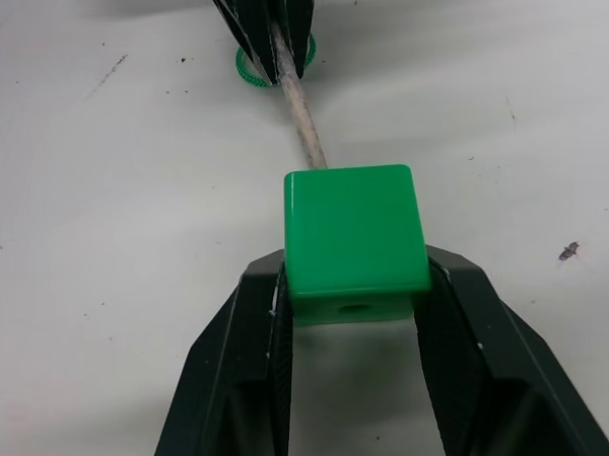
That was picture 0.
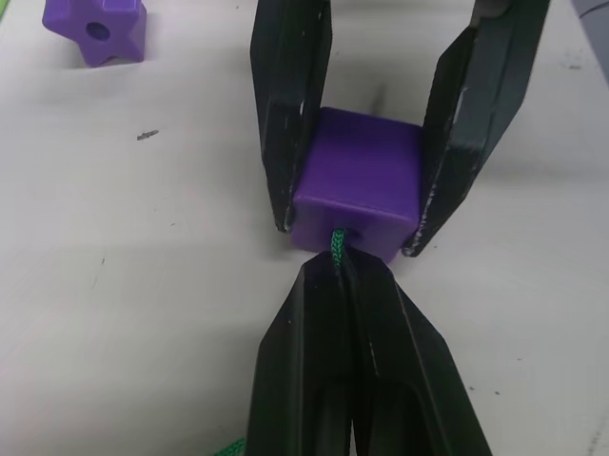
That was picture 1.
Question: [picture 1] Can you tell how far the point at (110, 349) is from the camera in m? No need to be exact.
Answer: 0.10

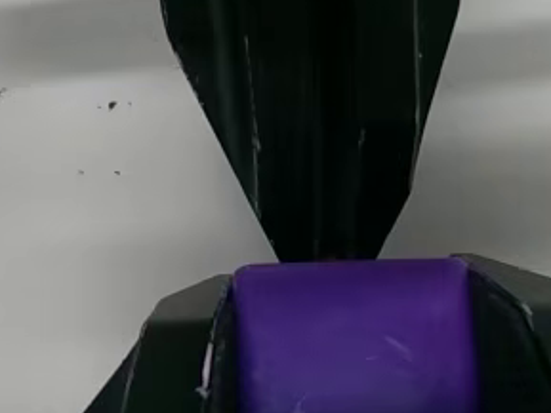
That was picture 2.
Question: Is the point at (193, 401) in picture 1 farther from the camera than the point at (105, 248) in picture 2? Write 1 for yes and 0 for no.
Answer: 0

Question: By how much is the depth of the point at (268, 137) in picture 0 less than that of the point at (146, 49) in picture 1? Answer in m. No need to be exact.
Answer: 0.03

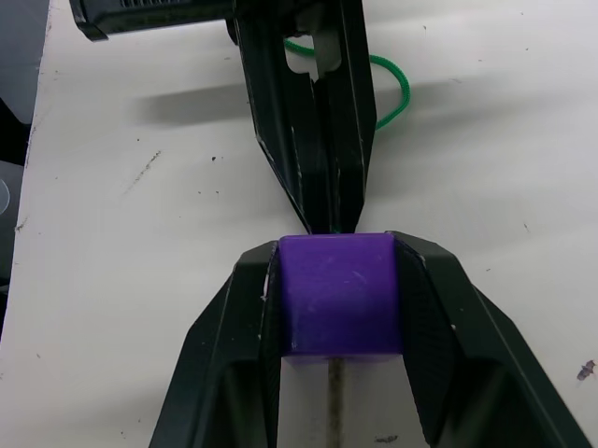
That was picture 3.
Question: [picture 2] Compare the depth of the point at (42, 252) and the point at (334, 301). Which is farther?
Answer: point at (42, 252)

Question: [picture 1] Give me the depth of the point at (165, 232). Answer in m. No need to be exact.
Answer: 0.11

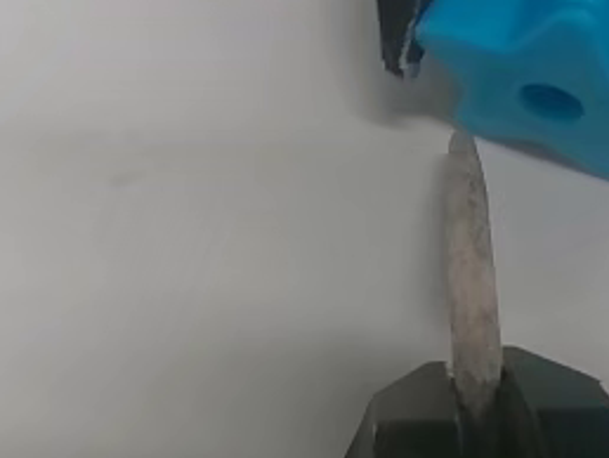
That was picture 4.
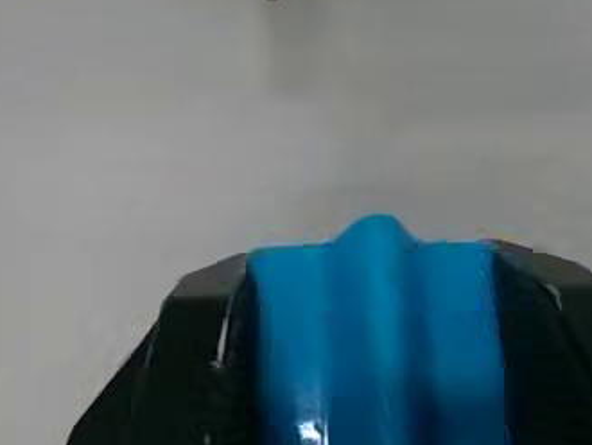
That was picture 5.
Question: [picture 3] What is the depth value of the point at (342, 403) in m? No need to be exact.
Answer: 0.10

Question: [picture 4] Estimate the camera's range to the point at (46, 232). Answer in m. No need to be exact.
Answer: 0.12

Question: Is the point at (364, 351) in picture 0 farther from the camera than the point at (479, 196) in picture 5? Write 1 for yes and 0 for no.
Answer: 0

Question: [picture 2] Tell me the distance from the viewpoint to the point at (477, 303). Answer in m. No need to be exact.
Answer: 0.08

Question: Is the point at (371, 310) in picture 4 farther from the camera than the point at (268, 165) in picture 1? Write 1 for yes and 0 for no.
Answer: 1

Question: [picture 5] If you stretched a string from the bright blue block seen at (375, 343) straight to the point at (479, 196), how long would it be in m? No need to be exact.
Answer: 0.05

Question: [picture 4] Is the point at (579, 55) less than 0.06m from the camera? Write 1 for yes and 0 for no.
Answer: 0

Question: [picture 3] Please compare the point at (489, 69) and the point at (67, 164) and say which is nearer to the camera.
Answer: point at (67, 164)

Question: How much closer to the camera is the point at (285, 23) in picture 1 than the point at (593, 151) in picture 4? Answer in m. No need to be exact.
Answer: 0.03

